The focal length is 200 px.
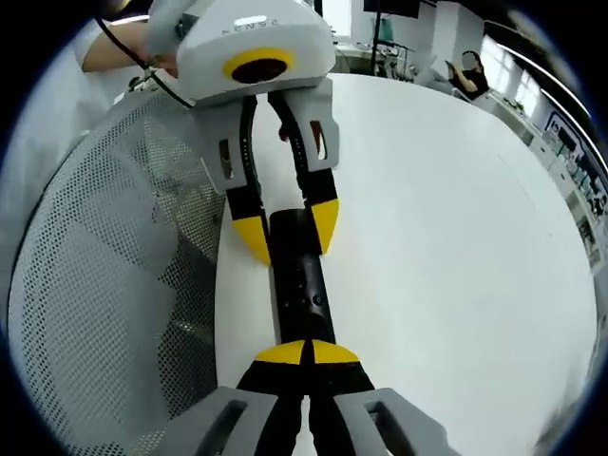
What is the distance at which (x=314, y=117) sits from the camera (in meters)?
0.115

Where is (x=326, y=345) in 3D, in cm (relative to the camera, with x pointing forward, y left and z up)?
(9.8, -1.2, -5.7)

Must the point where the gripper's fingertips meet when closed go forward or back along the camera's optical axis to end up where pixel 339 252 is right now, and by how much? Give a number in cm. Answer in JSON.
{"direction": "forward", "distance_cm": 5.1}

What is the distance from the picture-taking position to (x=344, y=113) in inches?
12.36

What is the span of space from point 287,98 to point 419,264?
0.178 m

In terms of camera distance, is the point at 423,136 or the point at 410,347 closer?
the point at 410,347

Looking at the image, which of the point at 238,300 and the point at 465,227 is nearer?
the point at 238,300

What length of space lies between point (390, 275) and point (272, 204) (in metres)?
0.137

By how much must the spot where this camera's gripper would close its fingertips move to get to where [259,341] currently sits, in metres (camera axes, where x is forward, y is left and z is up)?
(0.014, 0.047, -0.024)

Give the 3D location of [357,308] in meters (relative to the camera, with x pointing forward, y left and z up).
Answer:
(0.153, -0.043, -0.054)

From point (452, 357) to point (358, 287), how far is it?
0.385 feet

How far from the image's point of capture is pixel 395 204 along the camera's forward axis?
0.203m

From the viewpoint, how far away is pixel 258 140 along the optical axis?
27.3cm

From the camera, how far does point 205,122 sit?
0.351ft

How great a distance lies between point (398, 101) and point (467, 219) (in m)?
0.367

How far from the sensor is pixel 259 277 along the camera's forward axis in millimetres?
169

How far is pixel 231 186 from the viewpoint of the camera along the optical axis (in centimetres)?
13.5

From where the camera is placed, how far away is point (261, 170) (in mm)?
236

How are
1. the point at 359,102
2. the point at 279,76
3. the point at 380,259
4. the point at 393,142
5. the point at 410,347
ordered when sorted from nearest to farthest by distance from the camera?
the point at 279,76, the point at 410,347, the point at 380,259, the point at 393,142, the point at 359,102

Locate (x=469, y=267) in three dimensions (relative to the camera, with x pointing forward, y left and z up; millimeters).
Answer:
(161, -177, -28)

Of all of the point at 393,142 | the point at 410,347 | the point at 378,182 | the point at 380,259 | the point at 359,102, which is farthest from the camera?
the point at 359,102

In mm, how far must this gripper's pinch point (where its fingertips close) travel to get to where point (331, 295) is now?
35

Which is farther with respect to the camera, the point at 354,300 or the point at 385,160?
the point at 385,160

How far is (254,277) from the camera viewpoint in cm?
16.9

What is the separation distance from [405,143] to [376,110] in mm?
127

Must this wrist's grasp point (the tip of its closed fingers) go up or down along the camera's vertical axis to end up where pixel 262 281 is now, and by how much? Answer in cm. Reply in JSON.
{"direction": "up", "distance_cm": 2.1}

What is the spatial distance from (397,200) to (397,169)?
0.058 metres
